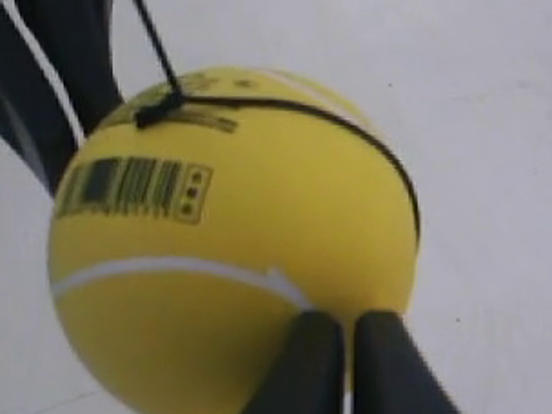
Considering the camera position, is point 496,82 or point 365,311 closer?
point 365,311

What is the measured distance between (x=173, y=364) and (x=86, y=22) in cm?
8.0

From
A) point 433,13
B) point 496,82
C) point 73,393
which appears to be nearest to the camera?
point 73,393

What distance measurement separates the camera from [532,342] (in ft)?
0.887

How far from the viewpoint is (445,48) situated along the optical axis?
0.397m

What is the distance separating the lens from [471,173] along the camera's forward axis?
33.2cm

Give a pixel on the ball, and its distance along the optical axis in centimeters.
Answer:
(216, 264), 12.0 centimeters

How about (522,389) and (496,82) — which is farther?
(496,82)

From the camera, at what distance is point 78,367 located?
312 mm

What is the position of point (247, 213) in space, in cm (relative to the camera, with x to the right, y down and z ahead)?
(-0.4, 0.1, 11.9)

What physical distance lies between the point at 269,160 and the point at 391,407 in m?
0.043

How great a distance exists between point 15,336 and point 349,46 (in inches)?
7.64

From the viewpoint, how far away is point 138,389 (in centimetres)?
13.1

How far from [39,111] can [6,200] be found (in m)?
0.225

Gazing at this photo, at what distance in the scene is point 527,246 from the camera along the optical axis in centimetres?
29.8

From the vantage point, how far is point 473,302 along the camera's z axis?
0.287 meters

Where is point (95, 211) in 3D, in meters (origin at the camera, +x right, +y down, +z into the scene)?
(-0.025, 0.000, 0.127)

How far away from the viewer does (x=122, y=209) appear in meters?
0.125
